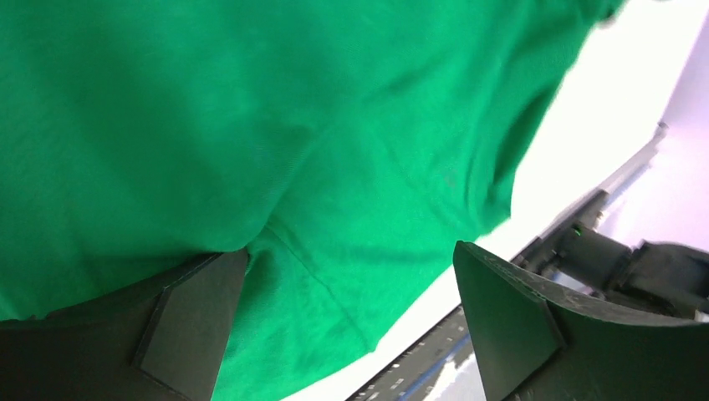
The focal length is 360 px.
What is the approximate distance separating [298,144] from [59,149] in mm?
71

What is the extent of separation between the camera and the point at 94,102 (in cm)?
9.7

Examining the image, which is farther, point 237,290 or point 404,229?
point 404,229

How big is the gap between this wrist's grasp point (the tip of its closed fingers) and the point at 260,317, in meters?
0.054

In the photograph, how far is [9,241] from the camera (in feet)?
0.322

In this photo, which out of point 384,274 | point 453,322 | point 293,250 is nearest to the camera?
point 293,250

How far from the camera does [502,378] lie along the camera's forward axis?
10.0 centimetres

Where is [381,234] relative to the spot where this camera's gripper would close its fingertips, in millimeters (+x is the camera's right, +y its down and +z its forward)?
(18, 0, 50)

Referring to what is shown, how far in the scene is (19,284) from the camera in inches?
4.09

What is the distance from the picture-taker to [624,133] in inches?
17.72

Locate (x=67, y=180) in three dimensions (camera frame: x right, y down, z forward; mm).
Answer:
(-81, -6, 101)

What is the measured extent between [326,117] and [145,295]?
0.089 meters

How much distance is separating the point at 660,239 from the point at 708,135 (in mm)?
207

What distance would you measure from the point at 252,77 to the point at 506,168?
0.202 m

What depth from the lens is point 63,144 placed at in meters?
0.097

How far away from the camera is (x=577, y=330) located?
2.65 inches

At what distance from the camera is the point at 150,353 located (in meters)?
0.080

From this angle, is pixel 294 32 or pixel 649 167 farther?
pixel 649 167

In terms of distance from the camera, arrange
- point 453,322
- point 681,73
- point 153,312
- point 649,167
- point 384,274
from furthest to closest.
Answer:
point 649,167, point 681,73, point 453,322, point 384,274, point 153,312

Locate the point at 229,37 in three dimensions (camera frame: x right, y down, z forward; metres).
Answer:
(-0.039, -0.051, 0.111)

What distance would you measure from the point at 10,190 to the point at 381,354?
0.820 feet

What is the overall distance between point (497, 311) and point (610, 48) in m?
0.321

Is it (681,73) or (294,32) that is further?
(681,73)

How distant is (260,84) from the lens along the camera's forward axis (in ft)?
0.403

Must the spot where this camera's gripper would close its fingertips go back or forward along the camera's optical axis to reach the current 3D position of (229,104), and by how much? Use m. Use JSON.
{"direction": "back", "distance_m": 0.031}

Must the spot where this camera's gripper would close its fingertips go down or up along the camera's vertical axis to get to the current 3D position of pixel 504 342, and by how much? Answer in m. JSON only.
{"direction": "down", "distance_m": 0.021}

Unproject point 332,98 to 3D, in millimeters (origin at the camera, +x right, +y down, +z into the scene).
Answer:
(-9, -40, 141)
